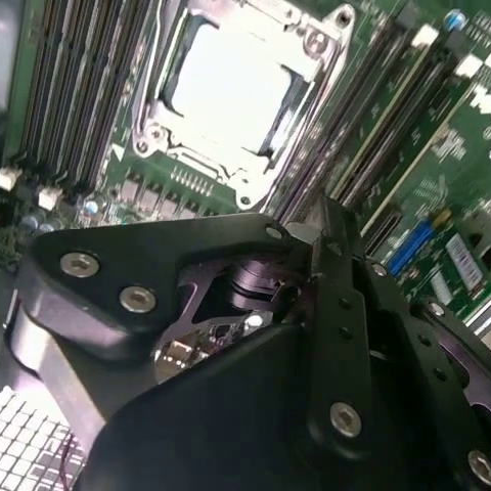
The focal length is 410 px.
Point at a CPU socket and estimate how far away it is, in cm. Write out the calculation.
Pixel: (240, 76)
Edge pixels: (144, 68), (317, 113)
Size in the image = √((317 − 144)² + (113 − 68)²) = 179 px
Actual size ≈ 7.8 cm
Distance from the camera = focal length × actual size / size in the image = 410 × 7.8 / 179 = 17.9 cm
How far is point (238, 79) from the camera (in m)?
0.17
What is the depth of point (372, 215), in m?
0.18
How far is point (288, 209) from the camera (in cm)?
20.8
